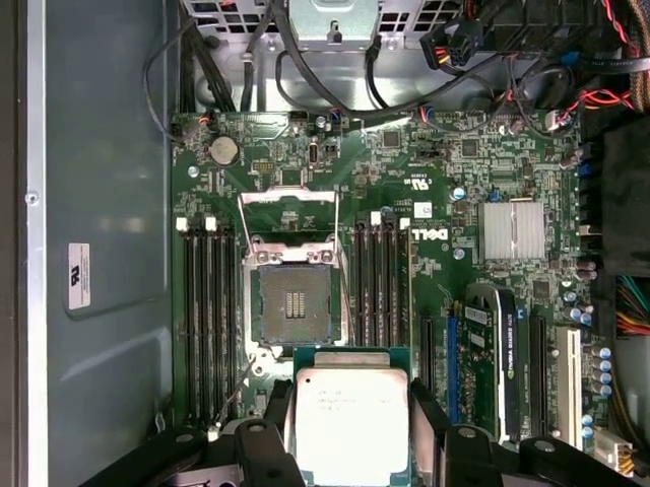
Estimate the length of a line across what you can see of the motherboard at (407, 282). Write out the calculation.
Real span ≈ 30.7 cm
Edges: (173, 282), (588, 282)
Apparent span = 588 - 173 = 415 px
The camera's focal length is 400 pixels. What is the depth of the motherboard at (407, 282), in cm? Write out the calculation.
Depth = focal length * real span / apparent span = 400 * 30.7 / 415 = 29.6 cm
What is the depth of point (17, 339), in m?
0.144
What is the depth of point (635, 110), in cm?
24.9
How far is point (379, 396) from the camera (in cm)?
14.5
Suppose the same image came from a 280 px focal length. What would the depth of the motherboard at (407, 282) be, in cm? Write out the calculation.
Depth = focal length * real span / apparent span = 280 * 30.7 / 415 = 20.7 cm
